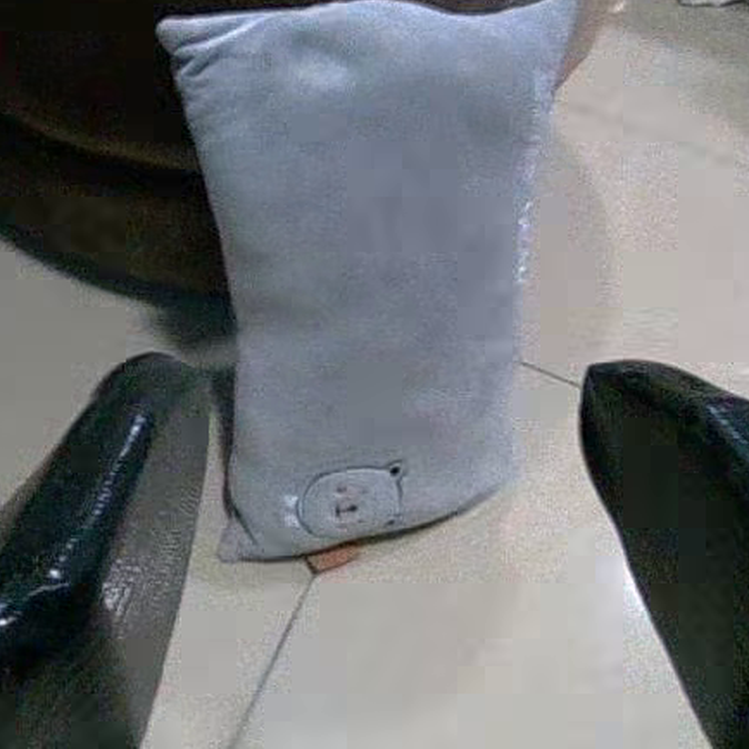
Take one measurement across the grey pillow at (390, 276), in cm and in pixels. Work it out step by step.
Physical span: about 36.7 cm
Opposite edges: (365, 0), (413, 526)
Apparent span = sqrt((413 - 365)^2 + (526 - 0)^2) = 528 px
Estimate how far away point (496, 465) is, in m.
0.575
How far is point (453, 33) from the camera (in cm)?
40.9
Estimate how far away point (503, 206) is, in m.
0.446
